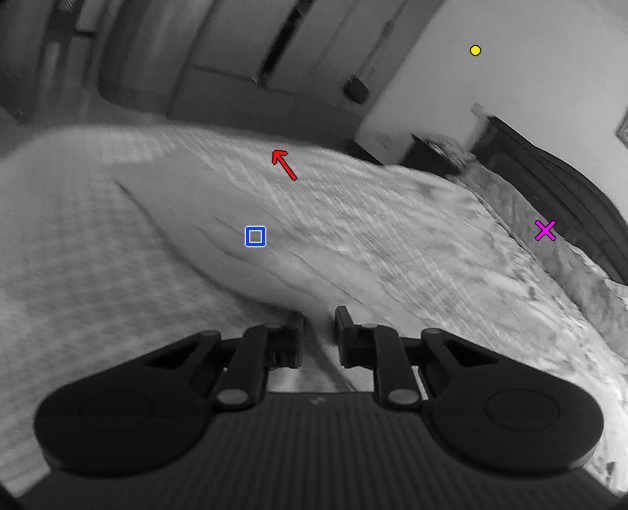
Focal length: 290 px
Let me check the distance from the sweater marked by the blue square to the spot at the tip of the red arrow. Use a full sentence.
distance from the sweater marked by the blue square to the spot at the tip of the red arrow is roughly 233 millimetres

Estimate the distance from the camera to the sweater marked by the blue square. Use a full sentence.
Measured from the camera, the sweater marked by the blue square is 206 millimetres away.

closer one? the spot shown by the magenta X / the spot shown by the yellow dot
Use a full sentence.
In the depth comparison of the spot shown by the magenta X and the spot shown by the yellow dot, the closer one is the spot shown by the magenta X.

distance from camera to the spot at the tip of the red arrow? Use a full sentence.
The depth of the spot at the tip of the red arrow is 402 millimetres.

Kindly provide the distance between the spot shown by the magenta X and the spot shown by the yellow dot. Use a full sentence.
In the real scene, the spot shown by the magenta X and the spot shown by the yellow dot are separated by 1580 millimetres, point to point.

